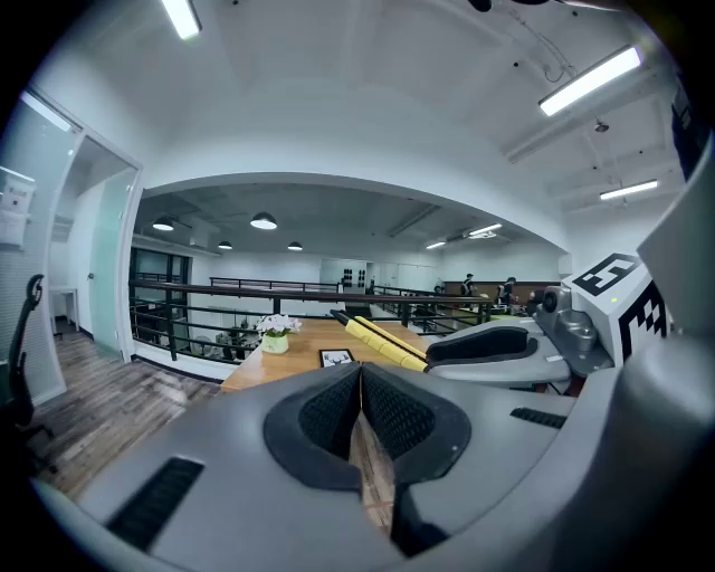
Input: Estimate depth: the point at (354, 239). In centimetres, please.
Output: The depth is 646.7 centimetres.
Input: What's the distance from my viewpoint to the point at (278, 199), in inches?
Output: The camera is 176.6 inches from the point at (278, 199).
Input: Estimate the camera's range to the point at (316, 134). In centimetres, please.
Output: Depth: 146.1 centimetres.
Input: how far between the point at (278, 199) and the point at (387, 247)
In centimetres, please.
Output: Around 431.7 centimetres.
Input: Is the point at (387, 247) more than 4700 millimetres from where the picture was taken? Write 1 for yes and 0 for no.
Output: 1
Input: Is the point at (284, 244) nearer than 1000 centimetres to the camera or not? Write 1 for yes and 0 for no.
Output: 1
